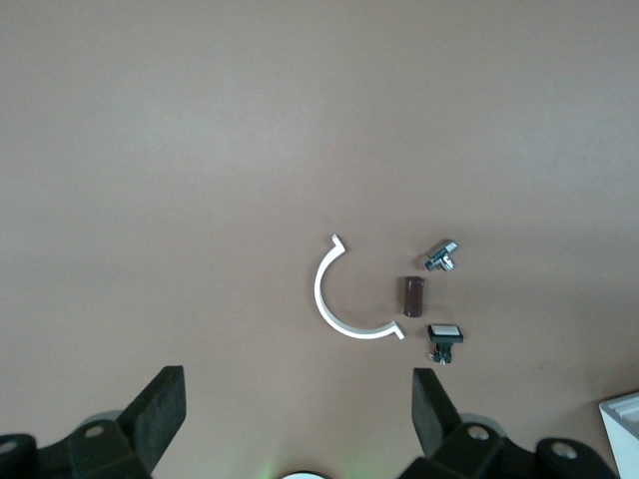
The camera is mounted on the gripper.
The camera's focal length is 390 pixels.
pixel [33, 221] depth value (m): 0.654
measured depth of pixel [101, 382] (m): 0.700
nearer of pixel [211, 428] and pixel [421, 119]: pixel [421, 119]
